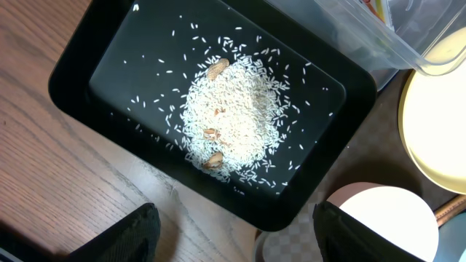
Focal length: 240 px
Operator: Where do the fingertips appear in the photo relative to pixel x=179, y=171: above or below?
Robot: Below
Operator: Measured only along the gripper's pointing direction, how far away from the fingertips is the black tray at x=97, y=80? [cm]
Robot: 18.1
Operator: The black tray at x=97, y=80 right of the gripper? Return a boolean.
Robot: False
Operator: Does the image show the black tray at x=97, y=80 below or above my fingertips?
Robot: Above
